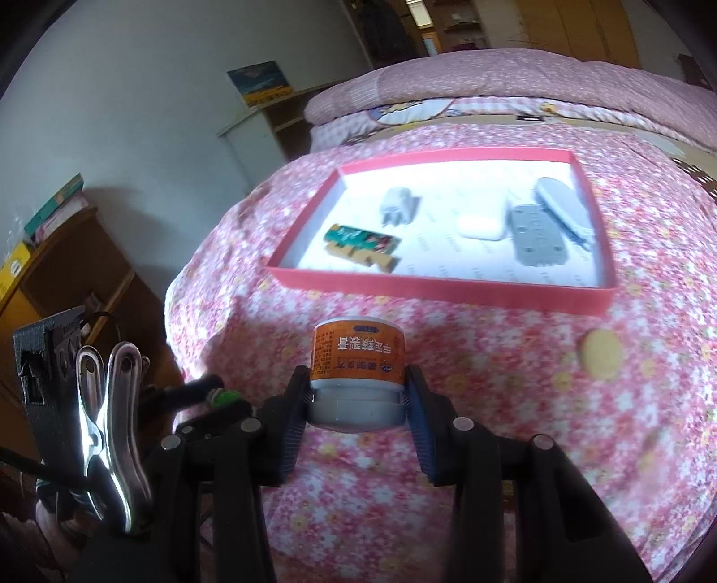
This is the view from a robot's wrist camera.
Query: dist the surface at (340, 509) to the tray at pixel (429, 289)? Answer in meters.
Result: 0.154 m
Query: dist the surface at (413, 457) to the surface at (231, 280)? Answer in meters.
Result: 0.282 m
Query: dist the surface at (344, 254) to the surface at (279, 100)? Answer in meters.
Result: 1.428 m
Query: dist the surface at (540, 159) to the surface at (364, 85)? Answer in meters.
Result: 0.702 m
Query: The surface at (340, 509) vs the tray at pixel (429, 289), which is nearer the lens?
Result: the surface at (340, 509)
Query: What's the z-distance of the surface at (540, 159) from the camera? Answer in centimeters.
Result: 20.5 cm
